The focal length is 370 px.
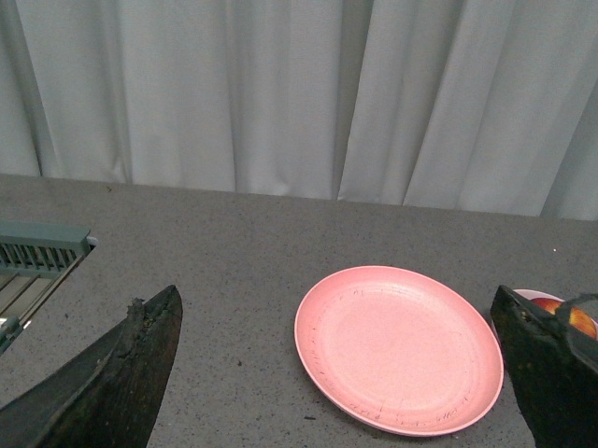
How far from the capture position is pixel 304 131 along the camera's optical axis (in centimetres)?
66.1

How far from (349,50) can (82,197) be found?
1.802 feet

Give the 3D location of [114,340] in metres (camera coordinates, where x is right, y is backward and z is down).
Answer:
(-0.037, -0.075, 0.022)

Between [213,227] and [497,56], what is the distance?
524 mm

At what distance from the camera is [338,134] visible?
26.45 inches

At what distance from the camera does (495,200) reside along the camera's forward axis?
70.9 centimetres

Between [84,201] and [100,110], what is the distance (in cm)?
16.9

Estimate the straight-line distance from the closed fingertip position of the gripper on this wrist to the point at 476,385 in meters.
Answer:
0.36

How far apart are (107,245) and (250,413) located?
369 millimetres

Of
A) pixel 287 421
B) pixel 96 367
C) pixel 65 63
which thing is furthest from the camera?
pixel 65 63

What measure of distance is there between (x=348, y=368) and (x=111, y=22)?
63.1cm

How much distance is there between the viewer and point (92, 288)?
0.50m

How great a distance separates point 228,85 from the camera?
0.63 metres

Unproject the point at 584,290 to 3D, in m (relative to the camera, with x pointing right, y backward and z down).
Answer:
(0.423, -0.547, 0.090)

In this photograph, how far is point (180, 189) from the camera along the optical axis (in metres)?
0.74

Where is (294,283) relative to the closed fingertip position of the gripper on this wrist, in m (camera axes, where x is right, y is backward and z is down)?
(-0.015, -0.422, 0.057)

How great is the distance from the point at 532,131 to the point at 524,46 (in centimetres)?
14.1

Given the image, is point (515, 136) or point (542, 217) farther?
point (542, 217)

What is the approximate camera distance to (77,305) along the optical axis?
47.1 cm

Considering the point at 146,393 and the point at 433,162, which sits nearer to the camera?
the point at 146,393

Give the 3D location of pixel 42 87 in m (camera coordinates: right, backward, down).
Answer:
(-0.444, -0.642, -0.248)

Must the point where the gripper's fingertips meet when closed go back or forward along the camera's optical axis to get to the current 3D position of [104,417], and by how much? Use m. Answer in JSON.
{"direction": "back", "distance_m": 0.035}

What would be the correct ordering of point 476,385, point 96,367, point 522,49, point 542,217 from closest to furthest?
point 96,367
point 476,385
point 522,49
point 542,217

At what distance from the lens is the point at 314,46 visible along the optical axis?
580mm

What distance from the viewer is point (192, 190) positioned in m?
0.74

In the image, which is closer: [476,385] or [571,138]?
[476,385]

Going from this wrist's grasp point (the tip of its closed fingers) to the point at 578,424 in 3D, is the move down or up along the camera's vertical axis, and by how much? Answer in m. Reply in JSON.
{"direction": "down", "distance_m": 0.019}
